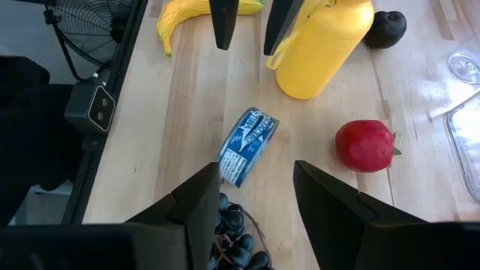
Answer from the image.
Along the hand's own axes, what displacement gets it to the grapes located at (234,234)?
Answer:
Left by 0.016 m, down by 0.125 m, forward by 0.098 m.
